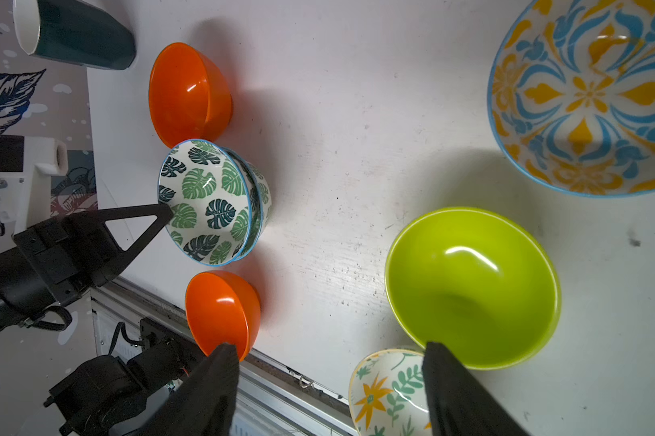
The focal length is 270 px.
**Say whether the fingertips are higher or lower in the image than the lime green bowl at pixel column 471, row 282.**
In the image, the fingertips appear lower than the lime green bowl at pixel column 471, row 282.

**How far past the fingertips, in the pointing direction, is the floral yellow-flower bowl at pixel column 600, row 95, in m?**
Roughly 0.132 metres ahead of the tips.

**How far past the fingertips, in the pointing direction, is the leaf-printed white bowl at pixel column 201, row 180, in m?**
Roughly 0.214 metres ahead of the tips.

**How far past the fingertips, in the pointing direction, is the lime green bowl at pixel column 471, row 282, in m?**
Roughly 0.115 metres ahead of the tips.

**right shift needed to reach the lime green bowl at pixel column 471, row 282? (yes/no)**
yes

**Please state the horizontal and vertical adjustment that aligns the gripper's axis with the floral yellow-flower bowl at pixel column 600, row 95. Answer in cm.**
It's 18.1 centimetres to the right and 6.8 centimetres up in the gripper's frame.

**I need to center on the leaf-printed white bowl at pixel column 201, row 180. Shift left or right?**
I'm going with left.

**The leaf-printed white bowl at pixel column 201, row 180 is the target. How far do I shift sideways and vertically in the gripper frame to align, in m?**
Aligning the claw with the leaf-printed white bowl at pixel column 201, row 180 in the gripper frame takes 0.143 metres to the left and 0.023 metres down.

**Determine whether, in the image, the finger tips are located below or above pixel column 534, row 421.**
In the image, the finger tips are above pixel column 534, row 421.

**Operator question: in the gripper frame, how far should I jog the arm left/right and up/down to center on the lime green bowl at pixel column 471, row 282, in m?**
The alignment correction needed for the lime green bowl at pixel column 471, row 282 in the gripper's own frame is 0.119 metres to the right and 0.069 metres down.

